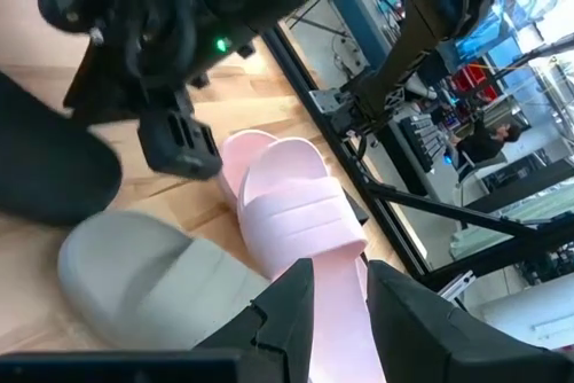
> From which side should air be blown at the black slide at pixel (23, 161) to move it away from the photo's middle, right or left?
[1] right
[2] left
[1]
> Suppose the pink slide at pixel (298, 223) gets towed away from the black slide at pixel (23, 161). Which side of the pink slide at pixel (298, 223) is at the front, left or right?
[1] right
[2] left
[1]
> If the items were numbered upward starting from the bottom of the picture, which of the pink slide at pixel (298, 223) or the black slide at pixel (23, 161) gets the smaller number?
[1] the black slide
[2] the pink slide
[2]
> If the image is covered over from the bottom upward, is the pink slide at pixel (298, 223) hidden before the black slide at pixel (23, 161)?
[1] yes
[2] no
[1]
